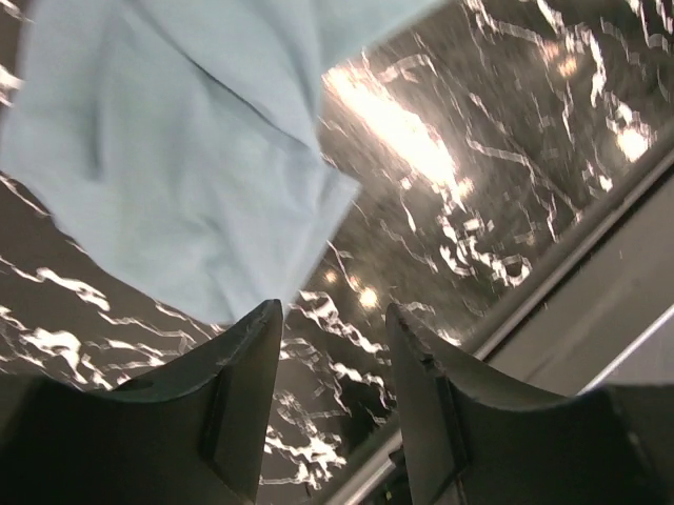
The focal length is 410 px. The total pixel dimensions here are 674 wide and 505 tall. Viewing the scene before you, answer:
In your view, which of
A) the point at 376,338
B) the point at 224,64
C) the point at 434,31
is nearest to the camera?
the point at 224,64

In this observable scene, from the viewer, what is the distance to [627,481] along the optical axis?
3.3 cm

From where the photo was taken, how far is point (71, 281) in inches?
12.11

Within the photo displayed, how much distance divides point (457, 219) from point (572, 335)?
0.613 feet

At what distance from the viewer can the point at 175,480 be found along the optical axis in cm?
6.2

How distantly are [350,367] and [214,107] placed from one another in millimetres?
250

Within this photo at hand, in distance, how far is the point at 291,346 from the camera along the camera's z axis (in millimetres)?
362

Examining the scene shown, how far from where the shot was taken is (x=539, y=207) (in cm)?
35.1

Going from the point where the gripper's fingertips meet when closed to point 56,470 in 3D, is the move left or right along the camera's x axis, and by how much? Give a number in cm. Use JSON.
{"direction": "left", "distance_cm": 2.4}

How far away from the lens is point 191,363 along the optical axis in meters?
0.086

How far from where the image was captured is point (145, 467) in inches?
2.13

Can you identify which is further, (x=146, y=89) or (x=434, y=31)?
(x=434, y=31)

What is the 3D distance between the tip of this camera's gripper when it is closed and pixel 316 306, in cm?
20.4

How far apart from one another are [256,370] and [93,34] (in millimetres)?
235

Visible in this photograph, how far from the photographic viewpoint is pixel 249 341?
3.97 inches

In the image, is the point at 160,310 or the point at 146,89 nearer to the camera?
the point at 146,89

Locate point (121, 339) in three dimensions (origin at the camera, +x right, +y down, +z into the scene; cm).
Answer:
(-17.7, 6.8, 33.2)

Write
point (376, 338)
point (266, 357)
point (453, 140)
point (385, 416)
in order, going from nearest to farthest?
1. point (266, 357)
2. point (453, 140)
3. point (376, 338)
4. point (385, 416)

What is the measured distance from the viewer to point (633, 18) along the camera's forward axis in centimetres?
30.4

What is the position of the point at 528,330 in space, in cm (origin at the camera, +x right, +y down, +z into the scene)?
(18.5, 7.3, 39.9)

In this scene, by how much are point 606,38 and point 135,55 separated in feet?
1.084

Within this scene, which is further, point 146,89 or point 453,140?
point 453,140

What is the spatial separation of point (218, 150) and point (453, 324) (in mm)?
255

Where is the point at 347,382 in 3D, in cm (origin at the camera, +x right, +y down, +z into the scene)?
(0.8, 11.9, 38.7)

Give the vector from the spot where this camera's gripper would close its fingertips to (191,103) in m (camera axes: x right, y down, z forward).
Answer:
(-0.087, -0.112, 0.098)

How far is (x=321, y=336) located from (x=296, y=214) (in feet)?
0.376

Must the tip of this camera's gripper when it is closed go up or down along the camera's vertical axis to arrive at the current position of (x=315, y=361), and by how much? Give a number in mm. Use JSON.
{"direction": "down", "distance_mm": 76}
